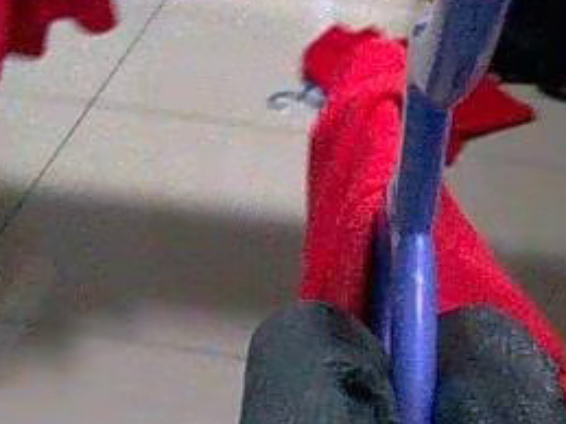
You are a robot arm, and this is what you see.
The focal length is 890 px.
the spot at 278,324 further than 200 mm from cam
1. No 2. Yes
1
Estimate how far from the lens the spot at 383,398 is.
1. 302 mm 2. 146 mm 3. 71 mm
3
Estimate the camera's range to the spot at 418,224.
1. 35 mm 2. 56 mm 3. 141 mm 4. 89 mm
4
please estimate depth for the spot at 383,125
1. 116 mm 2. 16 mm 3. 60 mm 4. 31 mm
1
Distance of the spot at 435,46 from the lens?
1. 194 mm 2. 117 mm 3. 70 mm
3
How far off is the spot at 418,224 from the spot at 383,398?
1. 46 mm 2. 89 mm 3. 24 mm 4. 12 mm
3
